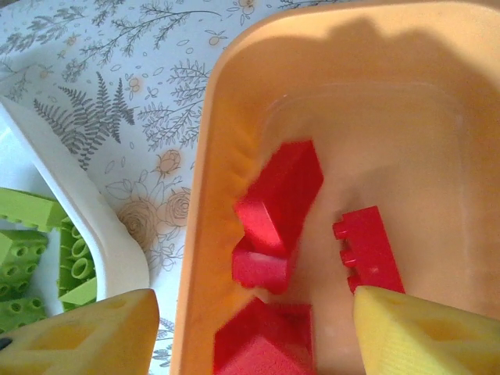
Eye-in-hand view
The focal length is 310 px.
the orange tub at (391, 85) distance from fingertips - 174 millimeters
measured fingertip distance to the lime green brick at (37, 211) - 206 millimeters
TCP to the chunky red lego at (367, 254) along tool axis - 60 millimeters
